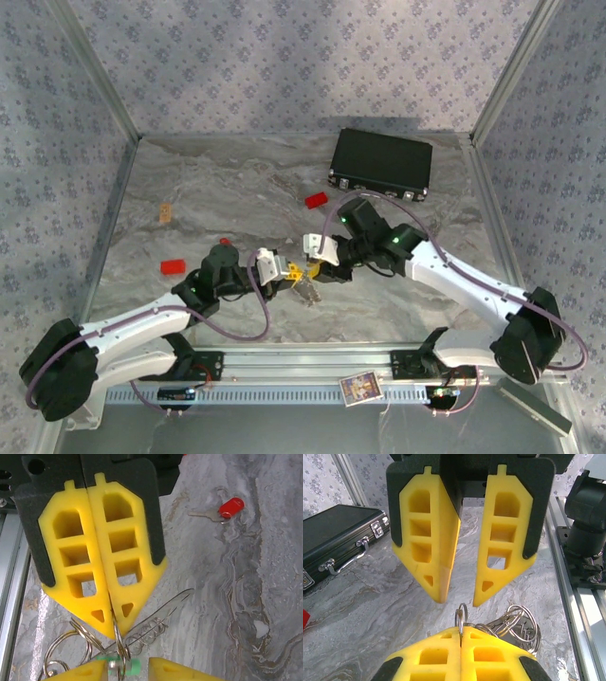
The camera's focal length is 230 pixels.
Prompt: remaining TCP advance to the red key at pixel (225, 507), in mm?
Response: 284 millimeters more.

Prompt: How should the TCP move vertically in its camera image, up or down, to point straight at the red key at pixel (225, 507)?
Response: Nudge it up.

Prompt: Side offset from my fingertips to the red key at pixel (225, 507), in mm?
Response: 148 millimeters right, approximately.

